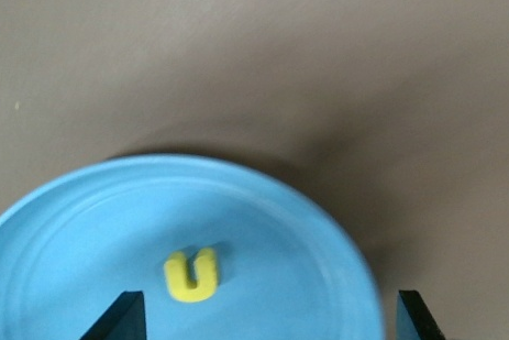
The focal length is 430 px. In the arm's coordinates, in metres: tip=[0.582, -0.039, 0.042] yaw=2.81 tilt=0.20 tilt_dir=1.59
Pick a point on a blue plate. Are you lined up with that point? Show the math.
Blue plate: pixel (307, 234)
Spot straight below the gripper: (271, 247)
Error right in the picture: about 0.017 m
Error up in the picture: about 0.008 m
Picture right, in the arm's axes = (cos(yaw), sin(yaw)) = (cos(2.81), sin(2.81)) = (-0.946, 0.326)
Picture up, in the arm's axes = (-sin(yaw), cos(yaw)) = (-0.326, -0.946)
Move = error right * picture right + error up * picture up = 0.017 * (-0.946, 0.326) + 0.008 * (-0.326, -0.946) = (-0.019, -0.002) m
New position = tip + move = (0.582, -0.039) + (-0.019, -0.002) = (0.563, -0.041) m
Distance to move = sqrt((-0.019)^2 + (-0.002)^2) = 0.019 m
Lined up (within 0.02 m)? 0.019 < 0.02, so yes
